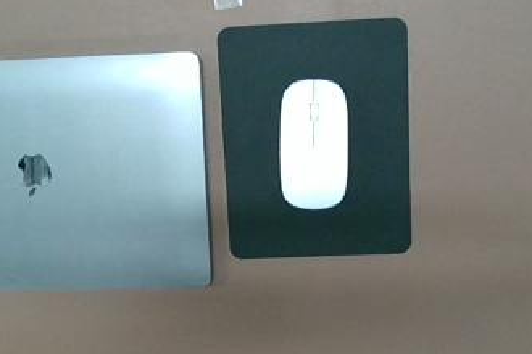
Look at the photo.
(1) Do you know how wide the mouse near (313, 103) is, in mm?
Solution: 59
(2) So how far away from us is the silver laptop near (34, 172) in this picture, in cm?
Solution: 56.1
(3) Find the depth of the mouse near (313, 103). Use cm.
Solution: 54.5
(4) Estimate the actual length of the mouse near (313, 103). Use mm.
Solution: 115
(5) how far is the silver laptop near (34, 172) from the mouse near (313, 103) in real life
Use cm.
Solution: 25.7
